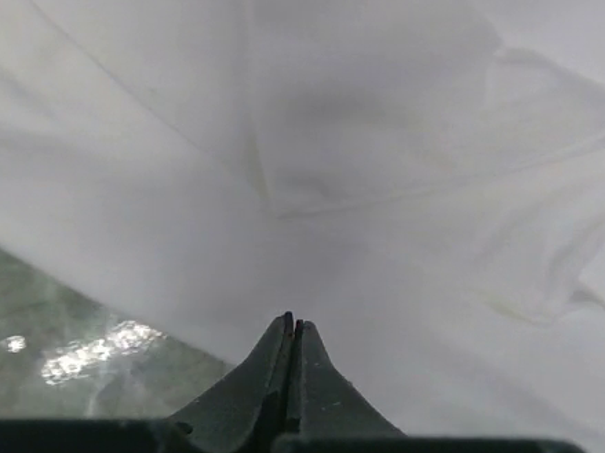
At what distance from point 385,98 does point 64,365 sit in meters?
0.146

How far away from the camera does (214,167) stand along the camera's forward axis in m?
0.183

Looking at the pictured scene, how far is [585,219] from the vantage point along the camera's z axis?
21.4 cm

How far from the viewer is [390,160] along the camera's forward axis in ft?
0.638

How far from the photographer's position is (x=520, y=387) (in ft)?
0.756

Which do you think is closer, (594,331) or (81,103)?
(81,103)

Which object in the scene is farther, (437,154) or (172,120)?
(437,154)

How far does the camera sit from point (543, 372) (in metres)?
0.232

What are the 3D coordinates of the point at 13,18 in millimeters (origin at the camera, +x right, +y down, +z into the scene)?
(-83, -59, 160)

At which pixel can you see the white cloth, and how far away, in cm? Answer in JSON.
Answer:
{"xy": [437, 148], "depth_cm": 19.6}

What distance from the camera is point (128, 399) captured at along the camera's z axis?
0.199 m

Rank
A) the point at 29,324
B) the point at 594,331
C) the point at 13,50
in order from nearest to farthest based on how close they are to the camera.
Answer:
1. the point at 13,50
2. the point at 29,324
3. the point at 594,331

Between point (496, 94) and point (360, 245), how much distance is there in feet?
0.242

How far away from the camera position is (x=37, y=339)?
0.609 ft

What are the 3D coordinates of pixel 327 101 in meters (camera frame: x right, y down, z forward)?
(0.008, -0.042, 0.184)

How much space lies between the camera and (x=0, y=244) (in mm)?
175

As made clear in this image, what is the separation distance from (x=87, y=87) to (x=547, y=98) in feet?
0.524

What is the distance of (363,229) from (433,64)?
0.062m
